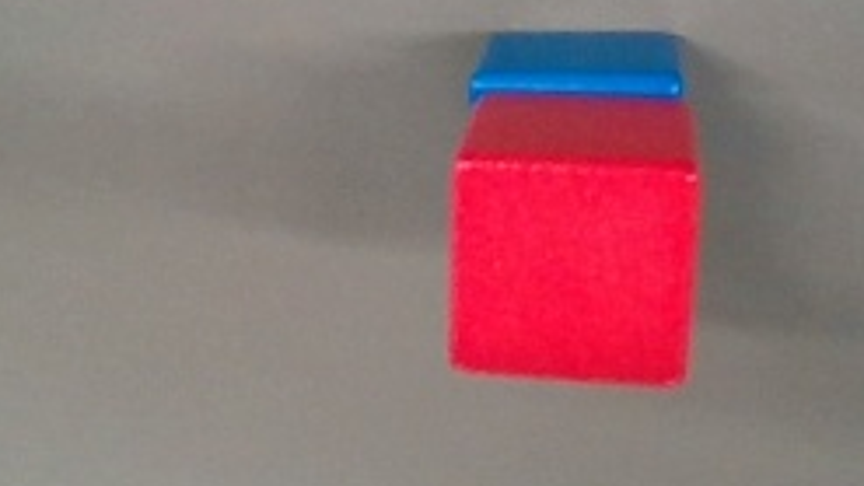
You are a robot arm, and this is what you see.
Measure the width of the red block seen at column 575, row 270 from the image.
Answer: 4.9 cm
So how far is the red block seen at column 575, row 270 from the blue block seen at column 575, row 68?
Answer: 6.4 cm
